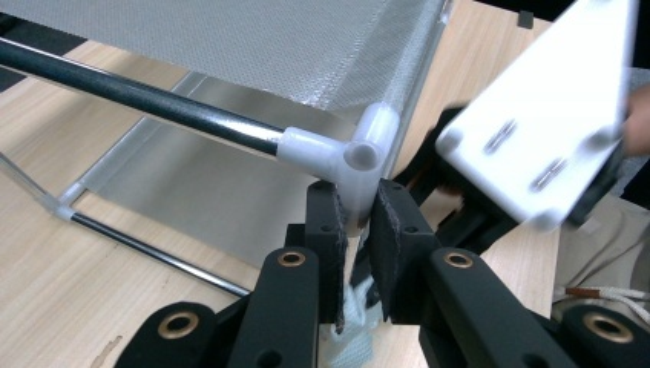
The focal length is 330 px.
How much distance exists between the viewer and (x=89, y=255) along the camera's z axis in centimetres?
28.0

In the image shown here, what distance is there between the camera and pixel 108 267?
0.275m

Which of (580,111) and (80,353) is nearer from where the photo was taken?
(580,111)

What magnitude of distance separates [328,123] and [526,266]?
237 mm

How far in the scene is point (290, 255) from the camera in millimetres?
73

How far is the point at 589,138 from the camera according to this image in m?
0.118

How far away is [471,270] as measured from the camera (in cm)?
6.7

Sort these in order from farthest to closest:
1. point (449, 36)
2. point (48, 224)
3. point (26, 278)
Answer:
1. point (449, 36)
2. point (48, 224)
3. point (26, 278)

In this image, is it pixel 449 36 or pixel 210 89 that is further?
pixel 449 36

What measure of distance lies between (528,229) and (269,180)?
0.820 feet

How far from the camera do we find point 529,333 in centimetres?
5.1

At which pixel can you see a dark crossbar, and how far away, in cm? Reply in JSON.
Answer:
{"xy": [138, 95], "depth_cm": 11.3}

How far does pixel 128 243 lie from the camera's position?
0.934 ft

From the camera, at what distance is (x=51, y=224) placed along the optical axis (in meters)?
0.295

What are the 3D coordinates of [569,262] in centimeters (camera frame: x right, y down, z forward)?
(28.5, 9.2, 38.4)

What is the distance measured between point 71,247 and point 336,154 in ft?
0.975

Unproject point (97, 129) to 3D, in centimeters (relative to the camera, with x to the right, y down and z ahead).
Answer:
(-24.6, -5.9, 35.7)

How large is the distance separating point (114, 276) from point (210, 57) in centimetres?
21.8
